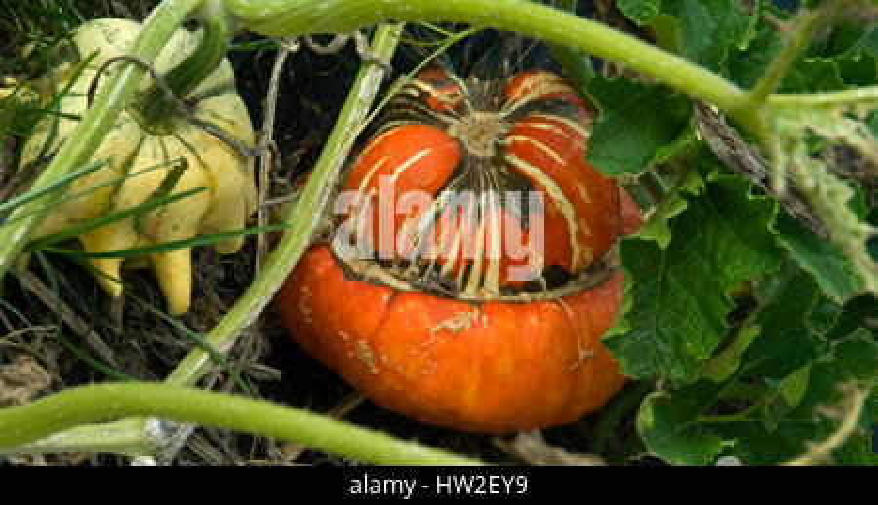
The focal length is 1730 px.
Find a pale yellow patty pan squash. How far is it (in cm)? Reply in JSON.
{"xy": [149, 155], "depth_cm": 80.7}
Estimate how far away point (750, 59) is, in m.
0.82
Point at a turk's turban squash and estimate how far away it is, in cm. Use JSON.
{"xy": [469, 258], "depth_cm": 87.9}
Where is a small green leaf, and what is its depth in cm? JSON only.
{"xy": [691, 281], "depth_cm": 81.0}
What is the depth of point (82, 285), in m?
0.86
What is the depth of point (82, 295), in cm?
84.7
